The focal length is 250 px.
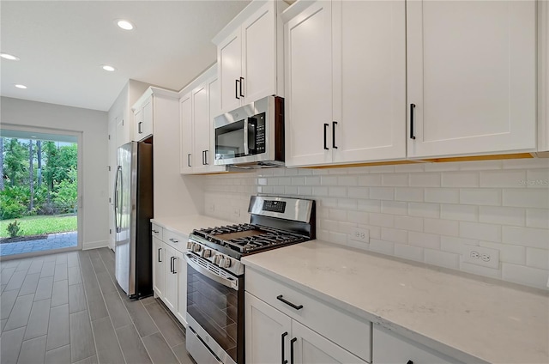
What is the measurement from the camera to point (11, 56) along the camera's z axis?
2.91 m

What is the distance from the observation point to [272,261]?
4.55ft

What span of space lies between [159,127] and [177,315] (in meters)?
2.11

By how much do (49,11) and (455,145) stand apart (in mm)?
3200

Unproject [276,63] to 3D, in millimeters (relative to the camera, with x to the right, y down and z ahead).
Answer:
(14, -779, 1655)

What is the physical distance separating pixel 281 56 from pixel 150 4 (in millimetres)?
1286

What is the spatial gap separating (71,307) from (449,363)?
3484 mm

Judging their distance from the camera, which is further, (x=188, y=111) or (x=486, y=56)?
(x=188, y=111)

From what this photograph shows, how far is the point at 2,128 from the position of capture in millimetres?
4312

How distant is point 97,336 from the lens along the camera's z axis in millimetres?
2238

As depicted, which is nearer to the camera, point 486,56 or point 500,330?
point 500,330

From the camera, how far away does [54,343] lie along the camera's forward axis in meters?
2.14

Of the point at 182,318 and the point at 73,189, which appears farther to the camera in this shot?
the point at 73,189

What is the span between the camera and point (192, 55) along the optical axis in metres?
2.88

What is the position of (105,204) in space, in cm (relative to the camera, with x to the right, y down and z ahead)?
(-352, 47, 520)

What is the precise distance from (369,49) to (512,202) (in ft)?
3.07

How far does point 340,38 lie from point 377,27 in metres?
0.21

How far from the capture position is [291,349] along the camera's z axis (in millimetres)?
1161

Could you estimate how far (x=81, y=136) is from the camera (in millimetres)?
4973

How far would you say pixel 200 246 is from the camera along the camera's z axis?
73.1 inches

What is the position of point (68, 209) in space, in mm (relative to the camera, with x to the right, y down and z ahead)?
(-4113, 539, 4996)

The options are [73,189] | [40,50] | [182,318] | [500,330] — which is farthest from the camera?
[73,189]

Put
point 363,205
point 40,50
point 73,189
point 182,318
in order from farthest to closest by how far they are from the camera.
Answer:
1. point 73,189
2. point 40,50
3. point 182,318
4. point 363,205
